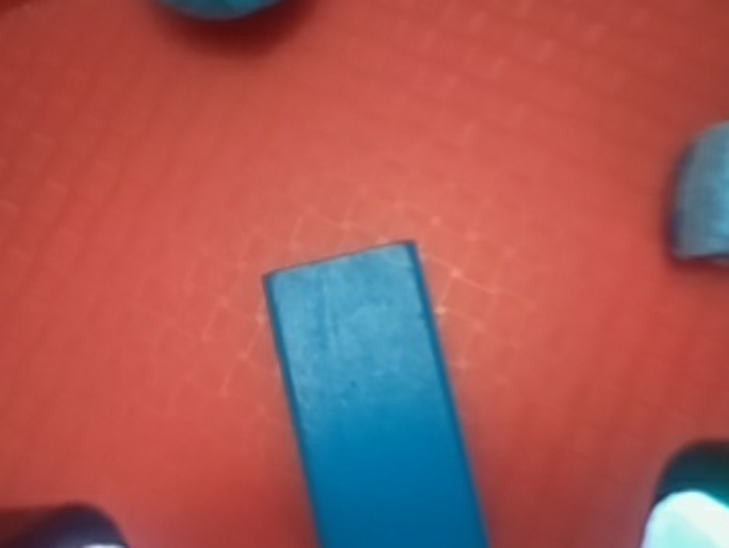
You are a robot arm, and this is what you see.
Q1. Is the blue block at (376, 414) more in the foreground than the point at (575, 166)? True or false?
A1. true

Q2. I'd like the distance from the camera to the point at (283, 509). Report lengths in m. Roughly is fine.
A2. Around 0.13 meters.

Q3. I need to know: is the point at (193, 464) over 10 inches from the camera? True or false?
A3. false

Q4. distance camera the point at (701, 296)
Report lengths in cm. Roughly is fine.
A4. Estimated at 13 centimeters.

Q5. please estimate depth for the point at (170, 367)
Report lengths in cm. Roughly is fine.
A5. I'd say 14 centimeters.

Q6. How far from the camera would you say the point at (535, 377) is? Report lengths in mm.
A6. Roughly 134 millimeters.

